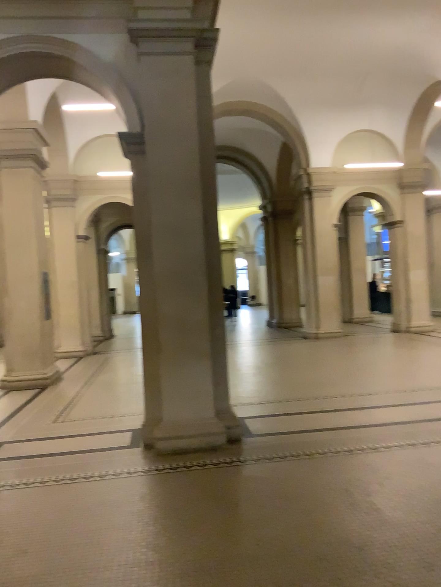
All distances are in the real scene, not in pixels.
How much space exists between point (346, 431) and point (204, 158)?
121 inches

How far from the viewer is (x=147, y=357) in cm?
493

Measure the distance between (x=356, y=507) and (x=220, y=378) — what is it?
6.36 feet

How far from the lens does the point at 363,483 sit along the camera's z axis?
3.69m

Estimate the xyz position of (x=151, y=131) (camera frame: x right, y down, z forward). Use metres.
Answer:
(-0.68, -1.57, 4.88)

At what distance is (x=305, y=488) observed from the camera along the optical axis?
3.67m

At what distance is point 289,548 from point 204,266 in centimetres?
268

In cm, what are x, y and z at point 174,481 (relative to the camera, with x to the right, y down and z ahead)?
(-37, 158, 396)

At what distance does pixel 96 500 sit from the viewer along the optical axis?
3.69 m

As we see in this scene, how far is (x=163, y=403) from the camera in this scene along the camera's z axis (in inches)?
191

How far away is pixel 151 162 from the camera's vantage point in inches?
191

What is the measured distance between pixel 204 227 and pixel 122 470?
2378mm

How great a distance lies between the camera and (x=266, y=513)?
3.32m

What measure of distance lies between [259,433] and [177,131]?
3.18 meters

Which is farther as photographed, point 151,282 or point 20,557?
point 151,282

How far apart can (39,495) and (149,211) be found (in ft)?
8.83

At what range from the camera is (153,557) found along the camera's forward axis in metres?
2.89

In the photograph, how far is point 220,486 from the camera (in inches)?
150

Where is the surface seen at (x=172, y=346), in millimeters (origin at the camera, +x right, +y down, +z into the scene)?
(-473, 593, 4879)
